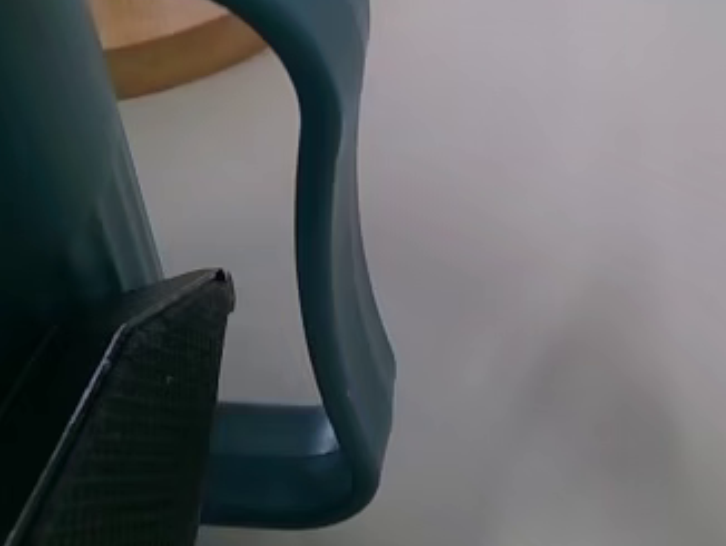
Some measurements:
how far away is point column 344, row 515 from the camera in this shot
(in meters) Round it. Maybe 0.10 m.
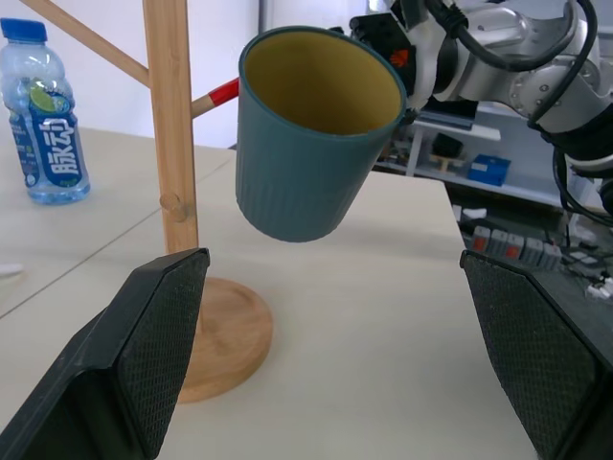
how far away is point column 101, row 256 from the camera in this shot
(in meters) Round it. Maybe 0.37 m.
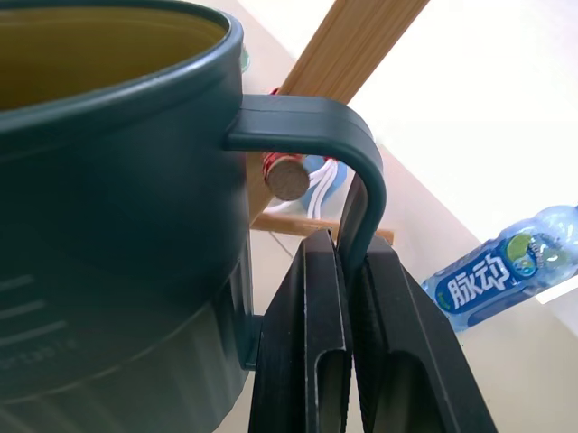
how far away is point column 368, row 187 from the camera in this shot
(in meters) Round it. Maybe 0.06 m.
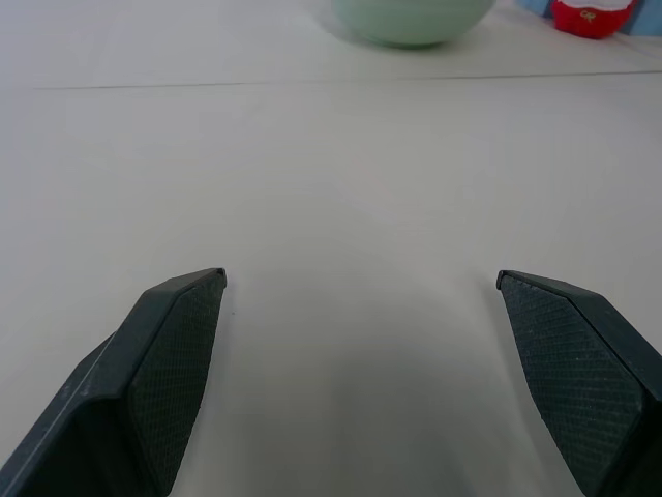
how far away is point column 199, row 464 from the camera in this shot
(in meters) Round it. Maybe 0.08 m.
